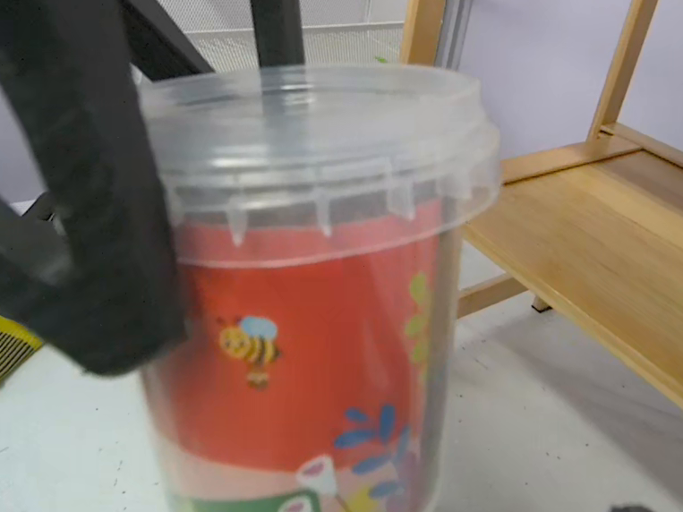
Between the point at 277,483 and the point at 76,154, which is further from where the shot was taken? point at 277,483
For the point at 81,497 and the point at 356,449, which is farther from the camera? point at 81,497
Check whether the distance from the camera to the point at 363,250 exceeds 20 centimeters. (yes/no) No
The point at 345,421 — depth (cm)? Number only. 8.2
